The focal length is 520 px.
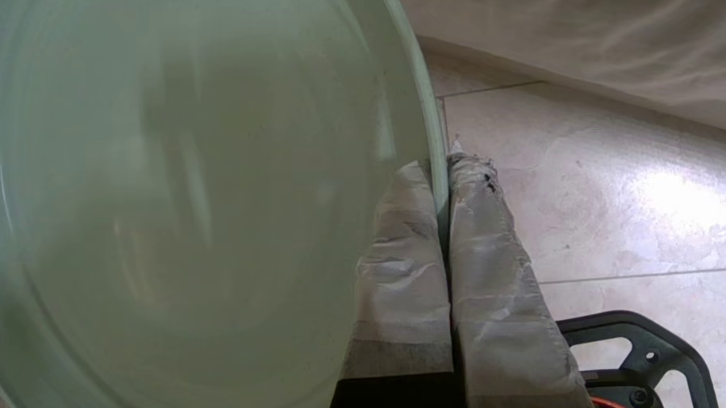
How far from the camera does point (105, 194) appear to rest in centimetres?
18.8

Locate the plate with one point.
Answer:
[162,182]

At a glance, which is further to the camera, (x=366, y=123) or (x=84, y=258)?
(x=84, y=258)

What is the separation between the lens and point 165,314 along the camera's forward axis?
18.8cm

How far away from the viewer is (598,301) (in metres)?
0.825

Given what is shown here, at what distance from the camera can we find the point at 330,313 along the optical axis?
16.4 centimetres

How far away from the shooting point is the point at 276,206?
168 millimetres

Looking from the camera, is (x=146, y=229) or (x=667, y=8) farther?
(x=667, y=8)

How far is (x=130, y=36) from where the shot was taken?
0.559 ft

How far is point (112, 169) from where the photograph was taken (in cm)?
18.5

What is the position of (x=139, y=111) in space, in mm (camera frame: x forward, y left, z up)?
(178, 73, 31)

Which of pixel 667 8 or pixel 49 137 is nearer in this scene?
pixel 49 137

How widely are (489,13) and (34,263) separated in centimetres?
39.1

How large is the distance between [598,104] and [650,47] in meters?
0.411

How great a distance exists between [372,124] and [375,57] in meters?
0.018

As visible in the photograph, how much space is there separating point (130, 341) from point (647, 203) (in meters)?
0.805

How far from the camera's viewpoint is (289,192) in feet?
0.541

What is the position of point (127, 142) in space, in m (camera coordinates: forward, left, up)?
(0.182, 0.079, 0.021)
